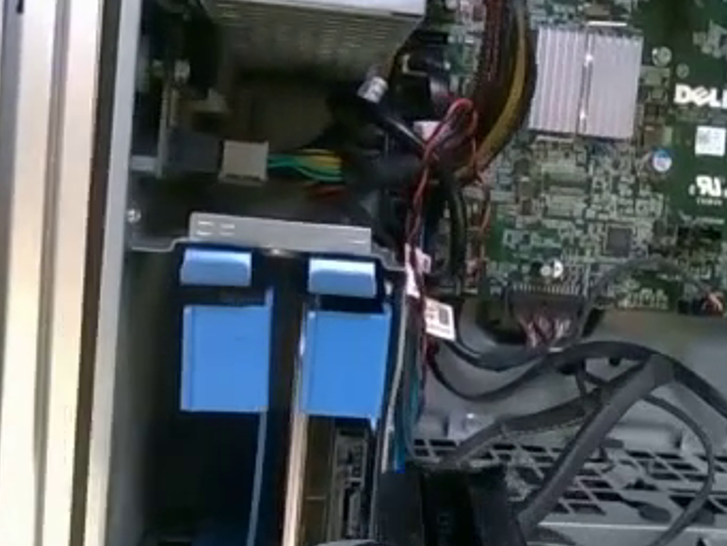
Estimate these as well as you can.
What is the direct line distance between point (642, 111) and point (478, 446)? I need it in inches.
Answer:
The real-world distance between point (642, 111) and point (478, 446) is approximately 6.1 inches.
Camera distance of point (642, 111)? I need it in inches.
Answer:
From the viewpoint of this photo, point (642, 111) is 13.7 inches away.
Give an estimate of the distance between point (698, 244) and point (250, 158). I need it in inches.
Answer:
The distance of point (698, 244) from point (250, 158) is about 8.1 inches.
Find which of point (478, 446) and point (250, 158) lies farther from the camera.
Answer:
Of point (478, 446) and point (250, 158), the one farther from the camera is point (478, 446).
Seen from the camera, which is farther off, point (557, 116) or point (348, 348)?
Answer:
Comparing point (348, 348) and point (557, 116), the more distant object is point (557, 116).
Guess how far point (698, 244) is from the lens. I need it in inches.
Answer:
As far as I can tell, point (698, 244) is 14.1 inches from the camera.
Need depth of point (122, 233) from the camera. I need it in inches.
Answer:
Looking through the camera, point (122, 233) is about 7.4 inches away.
